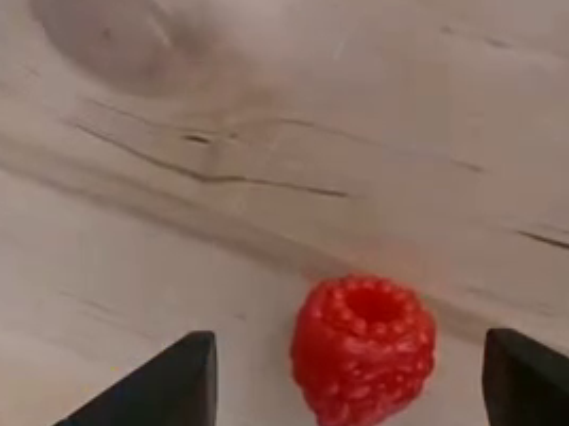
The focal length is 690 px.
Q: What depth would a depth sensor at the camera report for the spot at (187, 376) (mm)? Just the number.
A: 86
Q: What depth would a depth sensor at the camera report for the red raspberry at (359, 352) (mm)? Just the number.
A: 106
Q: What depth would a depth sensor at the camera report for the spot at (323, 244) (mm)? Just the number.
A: 119
